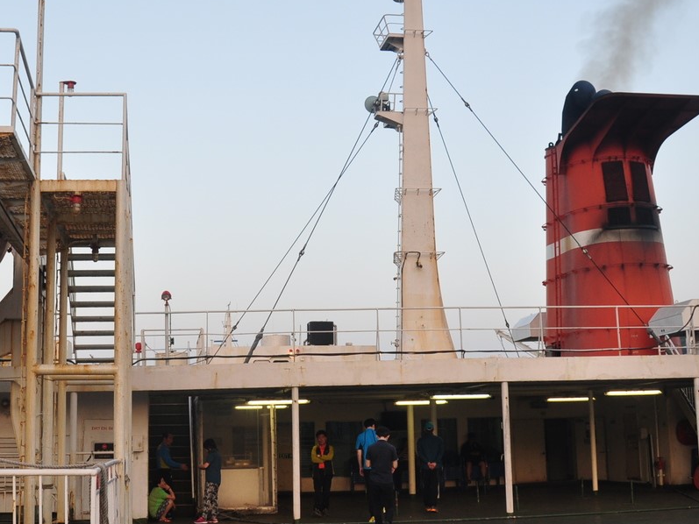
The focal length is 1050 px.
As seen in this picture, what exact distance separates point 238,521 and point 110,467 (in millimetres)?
9145

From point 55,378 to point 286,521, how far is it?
5.20m

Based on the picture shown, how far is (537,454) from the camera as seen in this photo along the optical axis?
24.5m

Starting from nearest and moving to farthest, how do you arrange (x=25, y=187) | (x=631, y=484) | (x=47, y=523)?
(x=25, y=187) → (x=47, y=523) → (x=631, y=484)

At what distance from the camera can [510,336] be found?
20.7 meters

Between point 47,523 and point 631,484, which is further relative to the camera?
point 631,484

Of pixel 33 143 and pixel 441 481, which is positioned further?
pixel 441 481

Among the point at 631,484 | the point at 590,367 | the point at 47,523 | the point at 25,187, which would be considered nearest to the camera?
the point at 25,187

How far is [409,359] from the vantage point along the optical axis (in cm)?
1844

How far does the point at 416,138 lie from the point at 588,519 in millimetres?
7773

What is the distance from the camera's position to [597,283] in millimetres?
21647

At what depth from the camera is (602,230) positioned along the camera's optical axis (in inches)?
854

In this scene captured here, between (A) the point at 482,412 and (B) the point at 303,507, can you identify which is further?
(A) the point at 482,412

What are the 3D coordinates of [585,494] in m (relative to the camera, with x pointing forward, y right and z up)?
(20.82, 4.51, -4.46)

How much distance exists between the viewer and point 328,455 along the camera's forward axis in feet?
61.4

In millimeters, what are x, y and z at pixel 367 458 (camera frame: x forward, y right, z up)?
(14236, 236, -2620)

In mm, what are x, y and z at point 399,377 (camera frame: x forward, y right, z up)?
(17559, 814, -1894)

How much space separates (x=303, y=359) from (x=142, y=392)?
280 centimetres

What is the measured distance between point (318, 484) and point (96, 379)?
4989 mm

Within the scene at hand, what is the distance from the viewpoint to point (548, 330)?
2350 centimetres

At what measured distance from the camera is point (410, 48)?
2086cm

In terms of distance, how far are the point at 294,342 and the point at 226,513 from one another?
3.41 m

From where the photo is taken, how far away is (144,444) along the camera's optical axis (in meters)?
18.0
